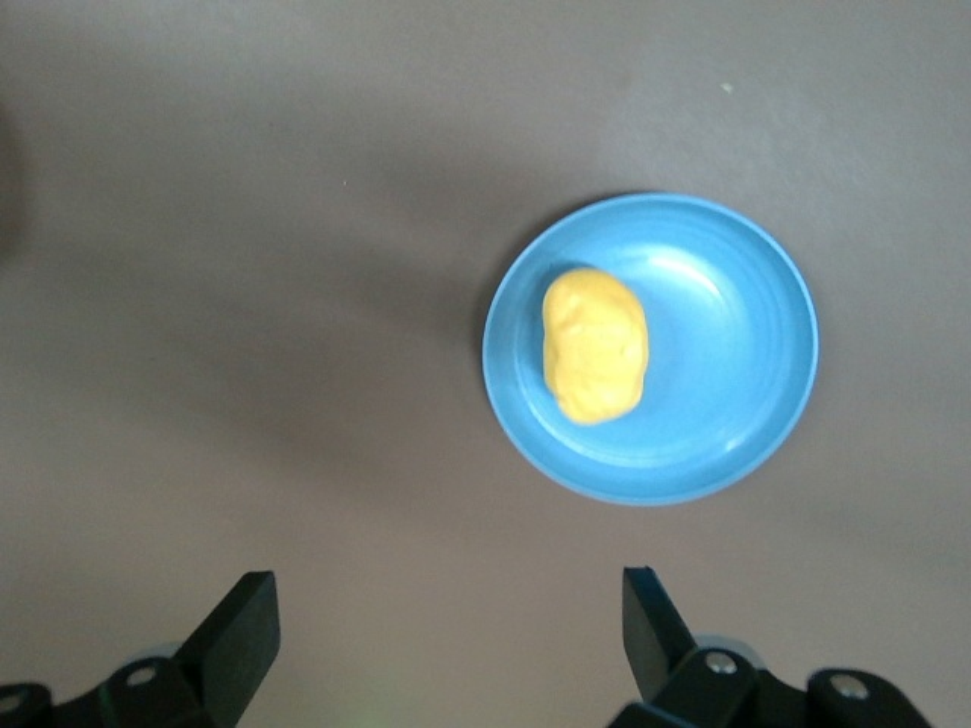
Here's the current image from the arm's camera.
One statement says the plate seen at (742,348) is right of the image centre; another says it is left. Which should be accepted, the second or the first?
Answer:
the first
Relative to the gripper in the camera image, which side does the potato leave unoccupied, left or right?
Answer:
left
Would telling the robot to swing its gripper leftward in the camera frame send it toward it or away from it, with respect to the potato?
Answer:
away from it
